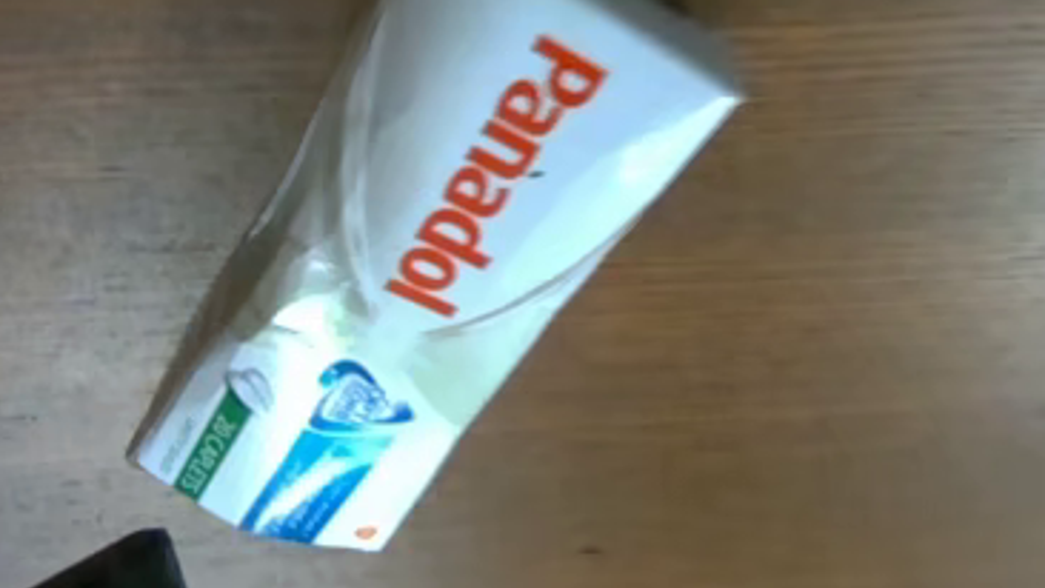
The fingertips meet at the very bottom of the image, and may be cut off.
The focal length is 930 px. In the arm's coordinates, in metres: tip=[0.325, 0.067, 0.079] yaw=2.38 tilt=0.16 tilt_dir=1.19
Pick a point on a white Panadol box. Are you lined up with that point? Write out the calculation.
White Panadol box: at (532, 98)
Going straight down, the gripper lands at: (618, 245)
Gap right in the image ~ -0.012 m
Gap up in the image ~ 0.026 m
Image right, in the arm's axes = (cos(yaw), sin(yaw)) = (cos(2.38), sin(2.38)) = (-0.724, 0.690)
Image up, in the arm's axes = (-sin(yaw), cos(yaw)) = (-0.690, -0.724)
Move = gap right * image right + gap up * image up = -0.012 * (-0.724, 0.690) + 0.026 * (-0.690, -0.724) = (-0.009, -0.027) m
New position = tip + move = (0.325, 0.067) + (-0.009, -0.027) = (0.316, 0.040) m
Length of the move = sqrt((-0.009)**2 + (-0.027)**2) = 0.028 m
Lined up (within 0.02 m)? 0.028 >= 0.02, so no
